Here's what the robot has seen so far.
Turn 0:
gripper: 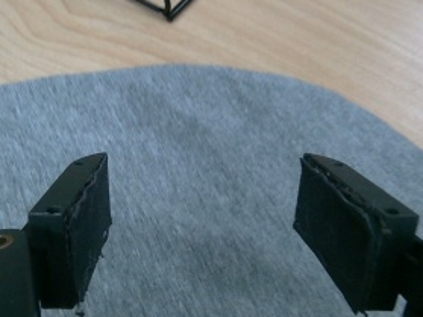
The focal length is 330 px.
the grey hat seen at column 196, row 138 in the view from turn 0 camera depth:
157 mm.
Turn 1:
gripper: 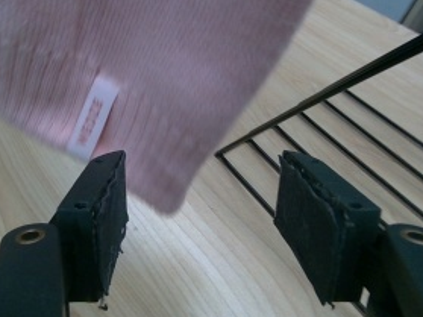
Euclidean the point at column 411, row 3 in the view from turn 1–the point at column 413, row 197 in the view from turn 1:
1259 mm.
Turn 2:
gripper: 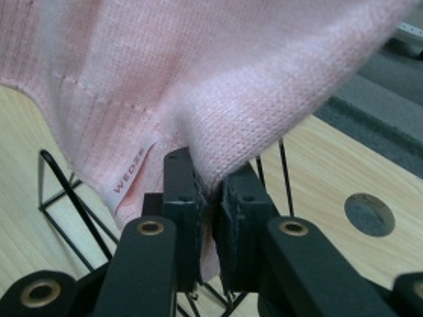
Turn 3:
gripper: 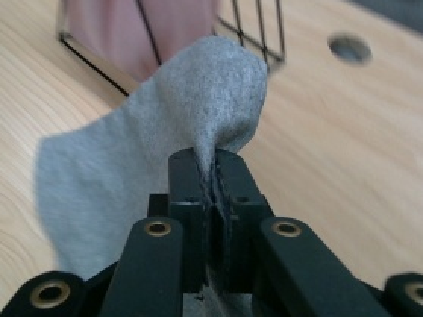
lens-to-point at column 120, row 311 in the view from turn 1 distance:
206 mm.
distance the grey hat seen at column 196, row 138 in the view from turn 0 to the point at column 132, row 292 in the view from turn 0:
73 mm.
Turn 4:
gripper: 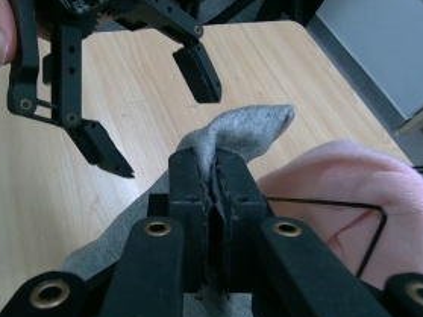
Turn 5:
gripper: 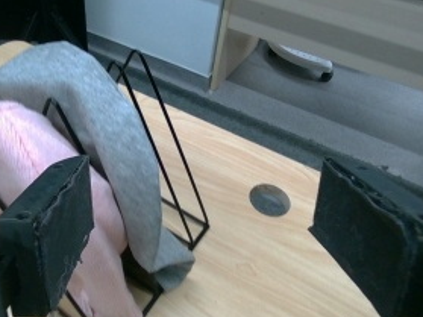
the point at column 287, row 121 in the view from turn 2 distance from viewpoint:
92 mm.
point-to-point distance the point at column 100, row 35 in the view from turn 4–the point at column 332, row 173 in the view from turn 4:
401 mm.
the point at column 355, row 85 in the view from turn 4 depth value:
1619 mm.
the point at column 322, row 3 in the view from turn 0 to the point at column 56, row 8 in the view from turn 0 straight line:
164 mm.
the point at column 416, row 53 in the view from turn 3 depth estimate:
407 mm.
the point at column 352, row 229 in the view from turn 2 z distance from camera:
343 mm.
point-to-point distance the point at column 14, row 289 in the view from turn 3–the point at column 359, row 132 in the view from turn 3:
320 mm.
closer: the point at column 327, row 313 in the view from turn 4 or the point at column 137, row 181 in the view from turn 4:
The point at column 327, row 313 in the view from turn 4.
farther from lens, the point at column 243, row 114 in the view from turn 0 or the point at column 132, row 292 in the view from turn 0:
The point at column 243, row 114 in the view from turn 0.
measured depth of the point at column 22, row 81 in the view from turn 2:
153 mm.
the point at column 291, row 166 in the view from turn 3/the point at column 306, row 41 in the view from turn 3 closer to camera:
The point at column 291, row 166 in the view from turn 3.
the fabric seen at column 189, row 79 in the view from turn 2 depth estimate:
126 mm.
